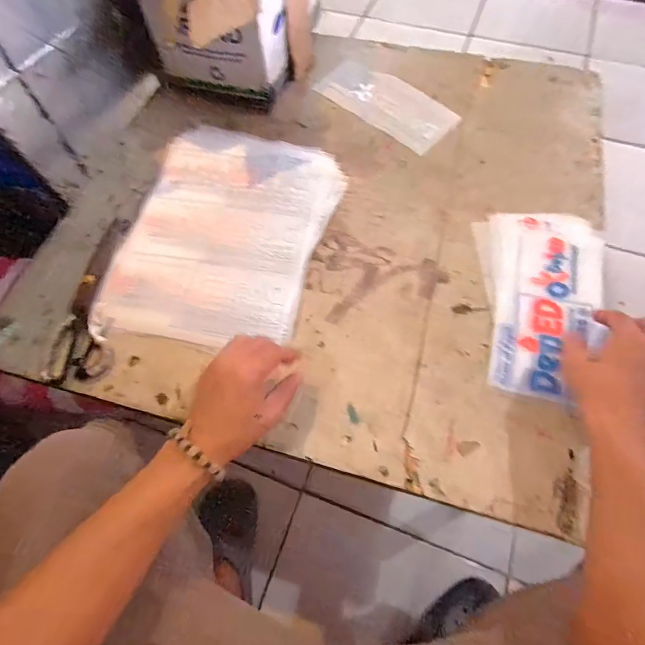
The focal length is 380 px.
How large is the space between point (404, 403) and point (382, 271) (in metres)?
0.191

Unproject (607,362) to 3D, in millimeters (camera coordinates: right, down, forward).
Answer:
(275, 39, 371)

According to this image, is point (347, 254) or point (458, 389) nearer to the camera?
point (458, 389)

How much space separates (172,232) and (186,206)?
5.0 centimetres

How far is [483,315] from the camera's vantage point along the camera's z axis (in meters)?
0.489

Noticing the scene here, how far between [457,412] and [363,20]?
1559 mm

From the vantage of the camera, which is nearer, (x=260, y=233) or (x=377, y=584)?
(x=260, y=233)

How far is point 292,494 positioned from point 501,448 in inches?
18.81

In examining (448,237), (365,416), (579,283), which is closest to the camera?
(365,416)

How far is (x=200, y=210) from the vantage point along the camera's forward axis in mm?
574

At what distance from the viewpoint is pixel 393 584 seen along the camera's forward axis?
71.3 centimetres

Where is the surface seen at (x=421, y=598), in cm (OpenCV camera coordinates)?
(18.1, 50.9, 70.7)

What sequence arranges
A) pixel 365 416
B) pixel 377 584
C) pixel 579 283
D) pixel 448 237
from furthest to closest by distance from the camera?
pixel 377 584
pixel 448 237
pixel 579 283
pixel 365 416

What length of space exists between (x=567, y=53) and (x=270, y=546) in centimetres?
164.7

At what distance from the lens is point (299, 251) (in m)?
0.546

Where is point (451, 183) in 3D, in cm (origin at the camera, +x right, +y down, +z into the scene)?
(20.0, -21.5, 59.4)

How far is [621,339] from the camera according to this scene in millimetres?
372

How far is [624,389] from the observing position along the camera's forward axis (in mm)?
356

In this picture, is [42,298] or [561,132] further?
[561,132]

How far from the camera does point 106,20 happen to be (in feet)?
1.993

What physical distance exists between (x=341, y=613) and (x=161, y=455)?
570mm

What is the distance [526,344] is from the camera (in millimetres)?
461

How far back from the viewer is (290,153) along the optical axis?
0.624m
